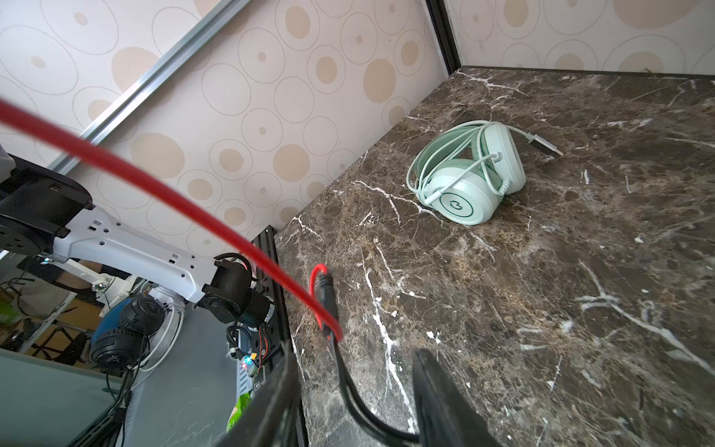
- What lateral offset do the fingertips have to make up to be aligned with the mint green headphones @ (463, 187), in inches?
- 5.7 in right
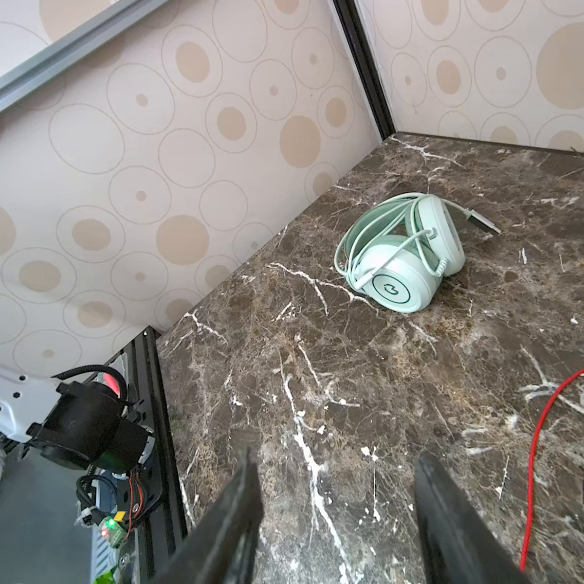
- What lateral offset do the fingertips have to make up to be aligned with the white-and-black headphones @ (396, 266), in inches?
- 2.7 in right
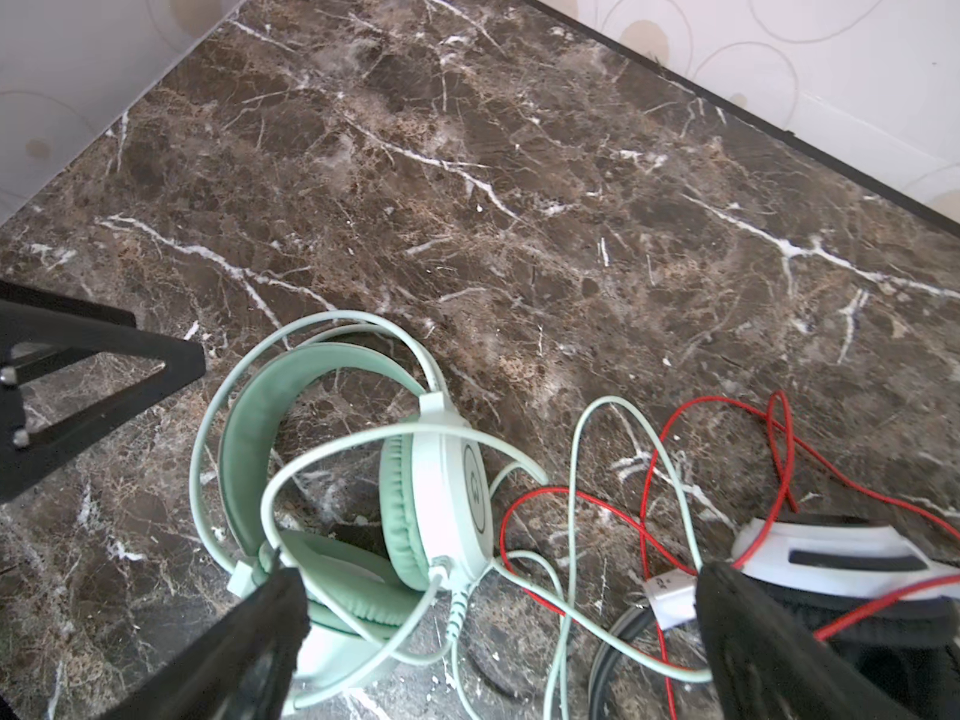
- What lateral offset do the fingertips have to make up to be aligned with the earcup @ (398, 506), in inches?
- 2.1 in left
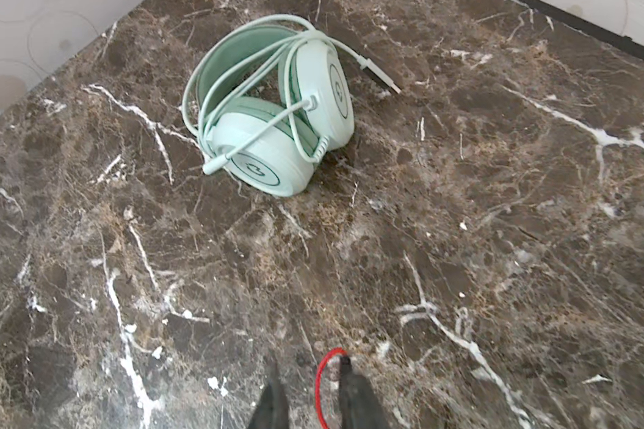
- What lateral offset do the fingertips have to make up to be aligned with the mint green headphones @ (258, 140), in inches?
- 1.7 in left
